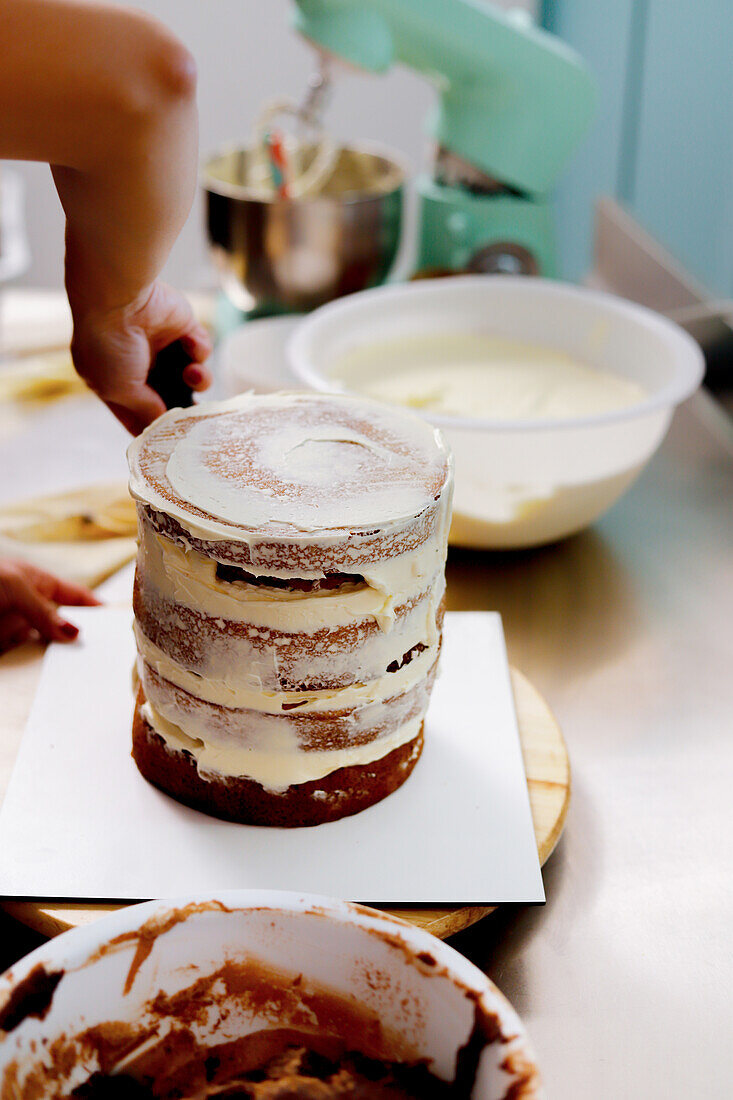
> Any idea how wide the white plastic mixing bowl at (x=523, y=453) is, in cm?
26.6 cm
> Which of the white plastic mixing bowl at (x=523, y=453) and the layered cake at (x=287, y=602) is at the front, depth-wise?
The layered cake
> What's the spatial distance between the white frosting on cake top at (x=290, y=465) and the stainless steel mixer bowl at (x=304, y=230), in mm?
597 mm
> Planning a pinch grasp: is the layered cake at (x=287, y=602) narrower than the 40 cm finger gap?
Yes
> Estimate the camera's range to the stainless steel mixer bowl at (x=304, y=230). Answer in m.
1.442 m
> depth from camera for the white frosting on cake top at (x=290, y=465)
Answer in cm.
89.2 cm
